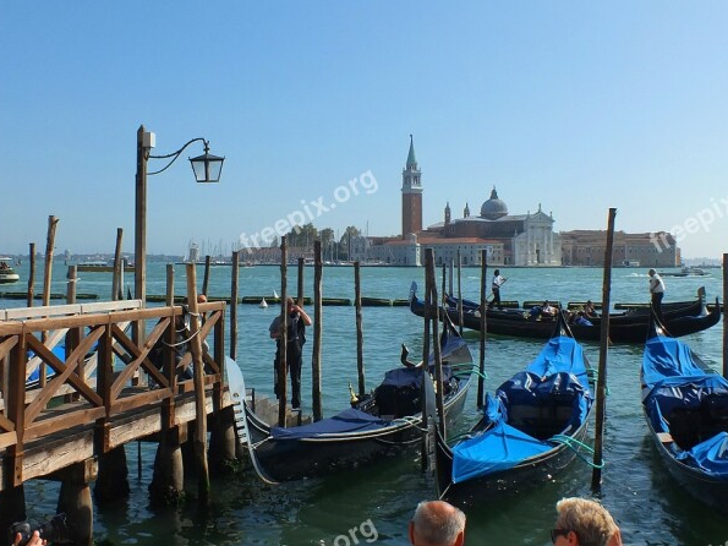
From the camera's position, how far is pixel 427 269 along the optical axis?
25.4ft

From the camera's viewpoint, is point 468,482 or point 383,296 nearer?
point 468,482

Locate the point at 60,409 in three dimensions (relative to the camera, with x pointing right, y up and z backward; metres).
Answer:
(-2.15, -0.97, -5.34)

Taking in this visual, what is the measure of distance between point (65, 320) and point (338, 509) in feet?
9.02

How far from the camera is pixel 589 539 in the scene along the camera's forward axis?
6.78 feet

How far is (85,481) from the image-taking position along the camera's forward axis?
16.1 feet

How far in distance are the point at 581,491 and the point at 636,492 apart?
1.59 ft

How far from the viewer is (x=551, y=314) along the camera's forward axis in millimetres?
20302

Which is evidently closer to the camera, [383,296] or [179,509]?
[179,509]

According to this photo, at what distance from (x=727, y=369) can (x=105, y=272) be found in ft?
236

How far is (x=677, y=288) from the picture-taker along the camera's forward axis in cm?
6105

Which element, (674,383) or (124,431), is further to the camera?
(674,383)

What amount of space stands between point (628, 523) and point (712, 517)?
62 cm

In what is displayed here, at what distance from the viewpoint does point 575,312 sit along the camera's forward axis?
21.1 m

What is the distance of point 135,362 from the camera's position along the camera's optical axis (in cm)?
540

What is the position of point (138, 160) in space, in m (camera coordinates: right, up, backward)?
(-1.90, 0.94, -6.32)

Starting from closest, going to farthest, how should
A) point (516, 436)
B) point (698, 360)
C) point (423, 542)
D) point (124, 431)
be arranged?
point (423, 542) < point (124, 431) < point (516, 436) < point (698, 360)

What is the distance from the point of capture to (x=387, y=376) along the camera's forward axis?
28.5 ft

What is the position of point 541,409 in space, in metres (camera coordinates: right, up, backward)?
(1.85, -1.42, -8.05)

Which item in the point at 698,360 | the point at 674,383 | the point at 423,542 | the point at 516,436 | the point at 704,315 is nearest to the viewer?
the point at 423,542

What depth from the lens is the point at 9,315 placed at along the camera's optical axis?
15.6 ft

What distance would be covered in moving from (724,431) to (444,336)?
627 cm

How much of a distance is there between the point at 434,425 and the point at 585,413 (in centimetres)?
234
